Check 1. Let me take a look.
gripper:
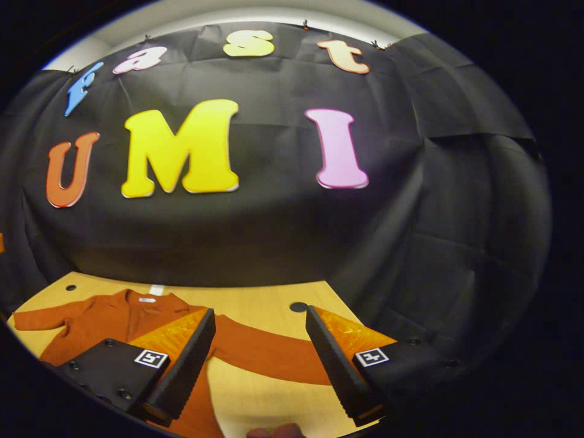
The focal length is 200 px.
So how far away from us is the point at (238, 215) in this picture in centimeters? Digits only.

51.2

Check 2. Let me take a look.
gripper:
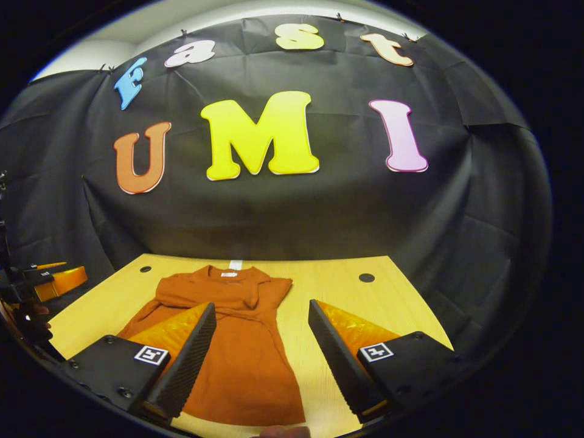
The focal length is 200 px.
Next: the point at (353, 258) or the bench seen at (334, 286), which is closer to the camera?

bench seen at (334, 286)

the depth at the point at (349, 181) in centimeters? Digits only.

58.8

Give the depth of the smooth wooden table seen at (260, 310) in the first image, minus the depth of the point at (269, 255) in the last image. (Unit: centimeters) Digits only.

-23.5

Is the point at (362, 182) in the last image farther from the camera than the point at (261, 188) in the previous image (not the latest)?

Yes

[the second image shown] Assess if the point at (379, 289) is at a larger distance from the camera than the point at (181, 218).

No

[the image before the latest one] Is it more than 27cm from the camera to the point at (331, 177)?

Yes

